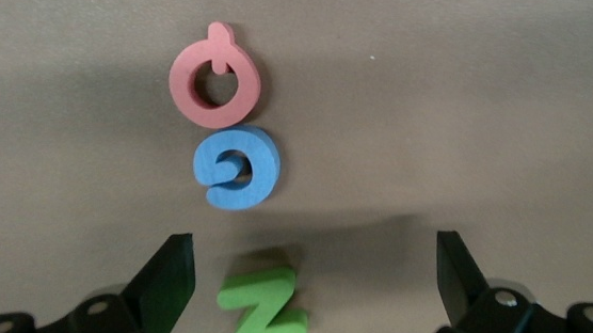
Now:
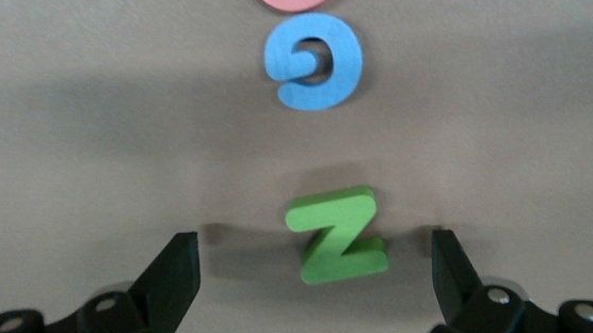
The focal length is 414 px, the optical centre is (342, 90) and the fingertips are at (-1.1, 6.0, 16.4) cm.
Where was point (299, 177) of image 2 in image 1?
[229, 260]
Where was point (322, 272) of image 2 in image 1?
out of view
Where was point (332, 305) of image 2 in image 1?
out of view
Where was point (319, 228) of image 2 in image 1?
[245, 306]
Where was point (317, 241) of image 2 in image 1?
[245, 317]
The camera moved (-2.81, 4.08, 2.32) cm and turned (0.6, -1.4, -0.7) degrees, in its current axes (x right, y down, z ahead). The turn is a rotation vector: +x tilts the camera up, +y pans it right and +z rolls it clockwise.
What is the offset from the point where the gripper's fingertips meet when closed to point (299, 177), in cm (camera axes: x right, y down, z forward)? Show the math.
In image 1: (229, 260)
Lens distortion: small
With the camera's turn undone = (229, 260) rotated by (-0.6, 1.4, 0.7) degrees = (237, 263)
Parallax in y = 263 - 177 = 86 px
Pixels from centre = 263 - 90 = 173 px
Depth = (focal length * move down - pixels from centre * move ahead) / parallax = (414 * 4.08 - 173 * 2.32) / 86 = (1689.12 - 401.36) / 86 = 1287.76 / 86 = 15.0 cm
Right of the camera = (x - centre x) * depth / focal length = (299 - 342) * 15.0 / 414 = -1.6 cm
Down from the camera = (y - centre y) * depth / focal length = (177 - 90) * 15.0 / 414 = 3.2 cm
From the fingertips = (right, down, depth) - fingertips = (-1.6, 3.2, 15.0) - (-1.1, 6.0, 16.4) = (-0.5, -2.8, -1.4) cm
Between the fingers? no
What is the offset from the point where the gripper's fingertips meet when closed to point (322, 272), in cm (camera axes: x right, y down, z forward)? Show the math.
In image 1: out of view, so can't triangulate
Estimated depth: about 14.4 cm
Right of the camera = (x - centre x) * depth / focal length = (322 - 342) * 14.4 / 414 = -0.7 cm
Down from the camera = (y - centre y) * depth / focal length = (272 - 90) * 14.4 / 414 = 6.3 cm
From the fingertips = (right, down, depth) - fingertips = (-0.7, 6.3, 14.4) - (-1.1, 6.0, 16.4) = (0.4, 0.3, -2.0) cm
Between the fingers? yes
